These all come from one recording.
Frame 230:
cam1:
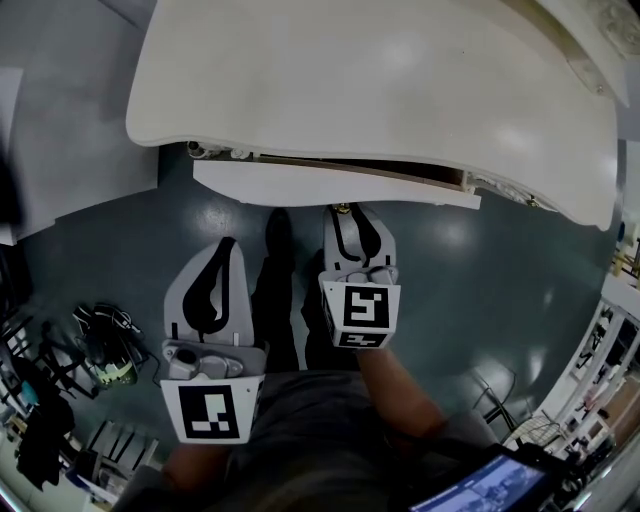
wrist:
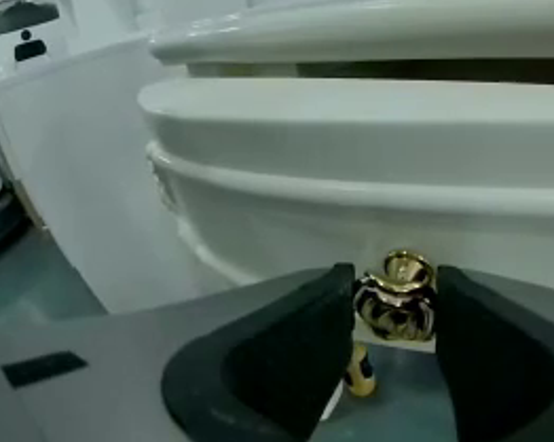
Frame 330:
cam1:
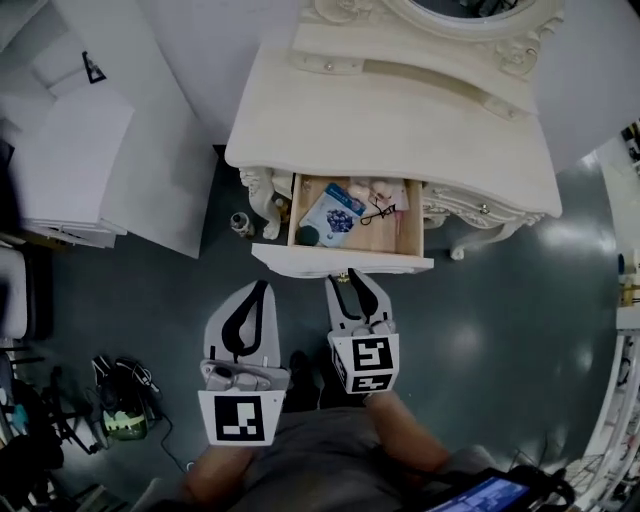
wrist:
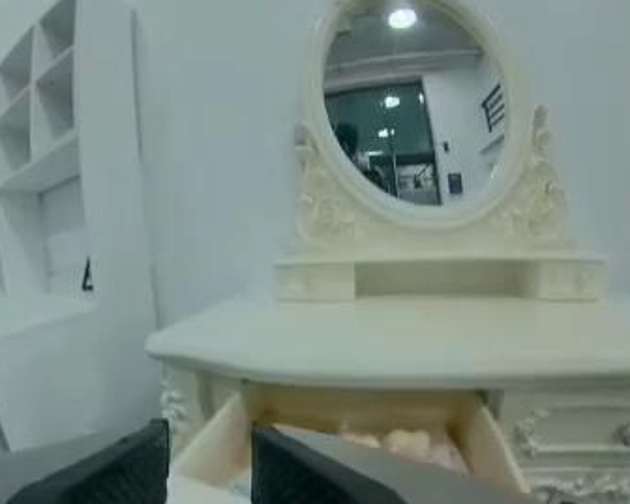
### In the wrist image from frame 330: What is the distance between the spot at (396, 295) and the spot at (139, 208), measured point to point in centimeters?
approx 80.1 centimeters

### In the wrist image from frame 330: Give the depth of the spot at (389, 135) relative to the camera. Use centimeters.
Depth: 71.7 centimeters.

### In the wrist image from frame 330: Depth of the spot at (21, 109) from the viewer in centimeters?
The spot at (21, 109) sits about 69.4 centimeters away.

